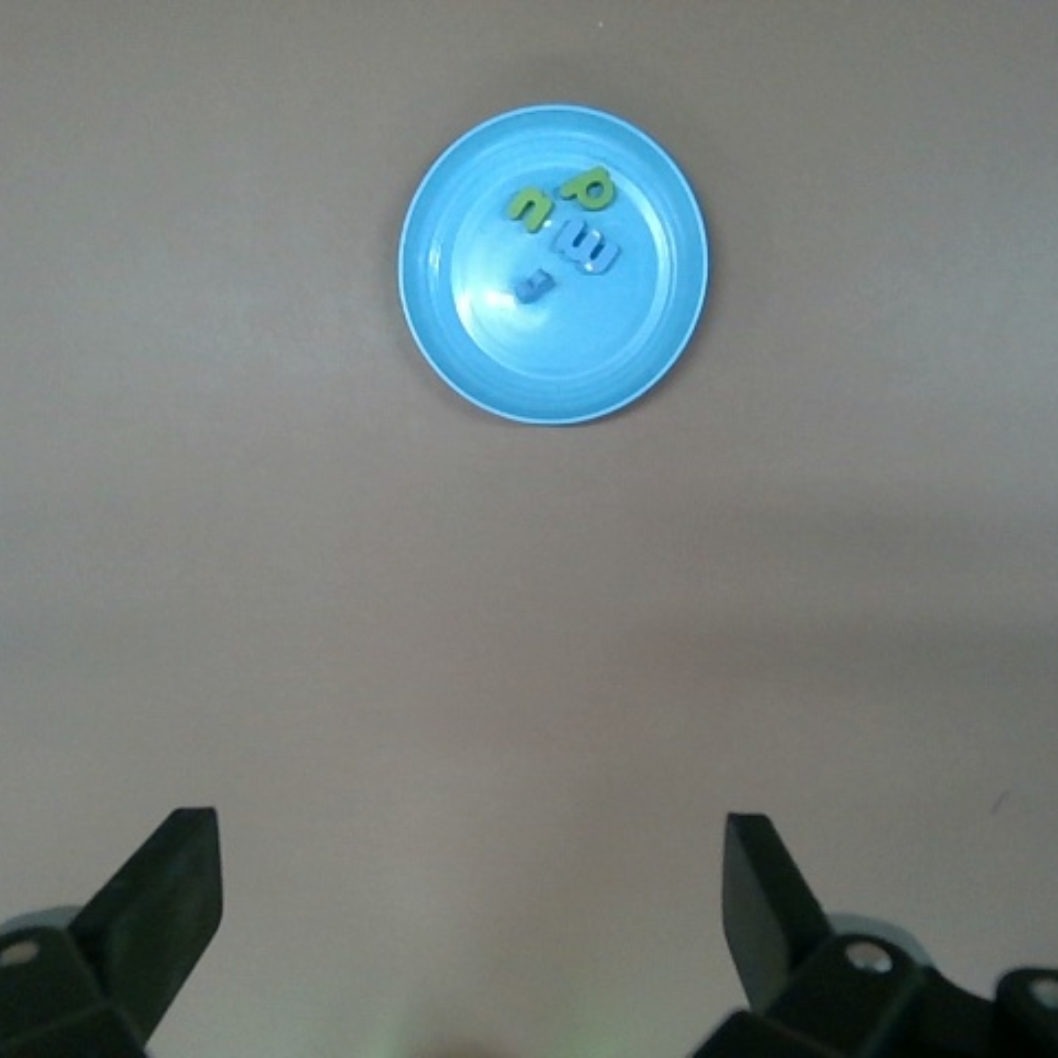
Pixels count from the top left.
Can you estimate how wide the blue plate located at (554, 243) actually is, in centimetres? 19.8
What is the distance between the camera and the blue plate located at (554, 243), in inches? 22.1
